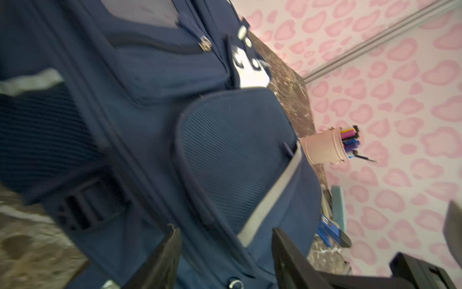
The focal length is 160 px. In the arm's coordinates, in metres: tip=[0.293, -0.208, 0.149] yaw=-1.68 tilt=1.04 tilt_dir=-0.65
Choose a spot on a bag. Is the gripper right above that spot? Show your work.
Bag: at (225, 150)
Where the gripper would land: (213, 236)
Error right in the picture ≈ 0.020 m
Error up in the picture ≈ 0.059 m
Picture right, in the arm's axes = (cos(yaw), sin(yaw)) = (cos(-1.68), sin(-1.68)) = (-0.109, -0.994)
Picture up, in the arm's axes = (-sin(yaw), cos(yaw)) = (0.994, -0.109)
Move = error right × picture right + error up × picture up = 0.020 × (-0.109, -0.994) + 0.059 × (0.994, -0.109) = (0.056, -0.026) m
Target = tip + move = (0.293, -0.208) + (0.056, -0.026) = (0.349, -0.234) m
Length of the move = √(0.056² + (-0.026)²) = 0.062 m
Lined up (within 0.02 m)? 0.062 ≥ 0.02, so no
